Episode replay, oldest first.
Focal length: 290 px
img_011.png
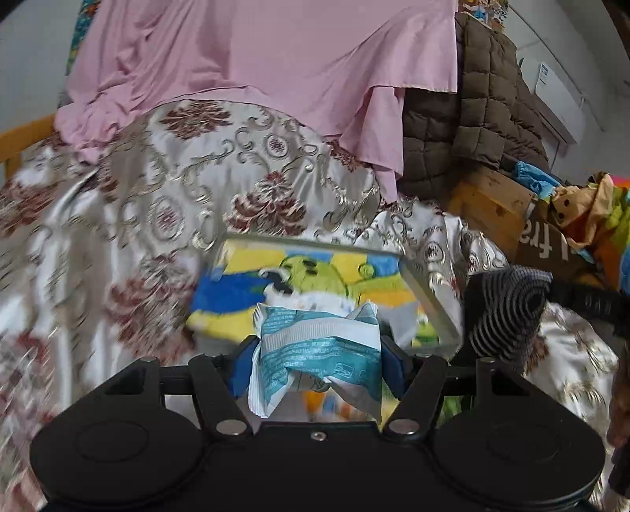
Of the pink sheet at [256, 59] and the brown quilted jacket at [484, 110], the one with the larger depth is the pink sheet.
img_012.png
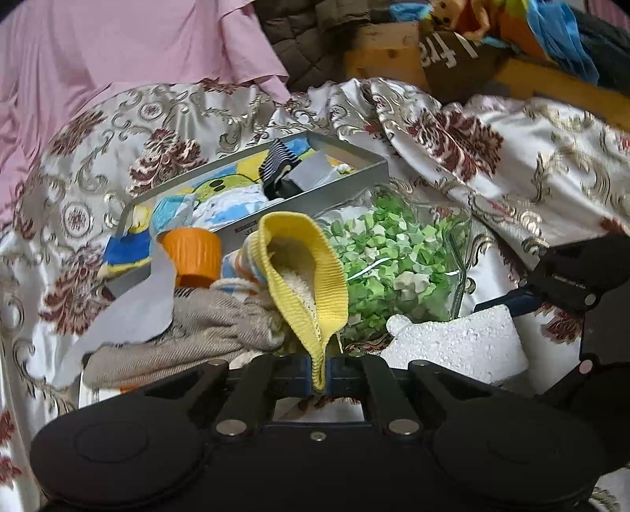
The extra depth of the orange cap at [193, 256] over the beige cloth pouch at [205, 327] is 46 millimeters.
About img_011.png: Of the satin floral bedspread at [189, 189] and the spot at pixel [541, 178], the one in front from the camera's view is the satin floral bedspread at [189, 189].
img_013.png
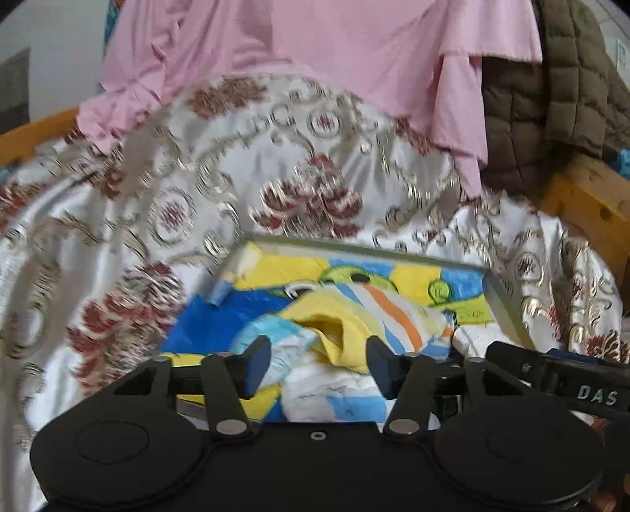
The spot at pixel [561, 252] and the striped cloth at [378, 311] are 361 millimeters apart.
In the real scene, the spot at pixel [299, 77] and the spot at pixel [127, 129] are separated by 375 millimeters, point to point.
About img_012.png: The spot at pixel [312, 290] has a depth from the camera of 158 millimeters.
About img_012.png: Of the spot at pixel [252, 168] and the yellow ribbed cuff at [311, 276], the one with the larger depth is the spot at pixel [252, 168].
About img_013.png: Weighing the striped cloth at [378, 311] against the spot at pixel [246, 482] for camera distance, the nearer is the spot at pixel [246, 482].
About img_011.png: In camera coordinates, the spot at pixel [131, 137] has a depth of 487 millimeters.
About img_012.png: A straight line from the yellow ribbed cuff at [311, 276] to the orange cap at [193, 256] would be 94 millimeters long.
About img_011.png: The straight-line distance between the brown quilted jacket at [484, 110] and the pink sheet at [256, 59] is 690 millimeters.
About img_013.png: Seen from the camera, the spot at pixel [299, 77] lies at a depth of 508 millimeters.
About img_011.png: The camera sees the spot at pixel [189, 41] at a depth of 660 millimeters.
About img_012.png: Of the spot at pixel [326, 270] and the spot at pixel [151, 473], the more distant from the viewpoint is the spot at pixel [326, 270].
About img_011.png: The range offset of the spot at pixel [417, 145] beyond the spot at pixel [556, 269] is 292 millimeters.
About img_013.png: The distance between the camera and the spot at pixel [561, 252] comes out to 357 millimeters.
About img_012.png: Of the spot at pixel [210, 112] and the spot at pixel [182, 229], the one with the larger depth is the spot at pixel [210, 112].
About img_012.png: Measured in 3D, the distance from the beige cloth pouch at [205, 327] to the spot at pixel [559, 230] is 357 millimeters.
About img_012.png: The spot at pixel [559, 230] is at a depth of 250 millimeters.
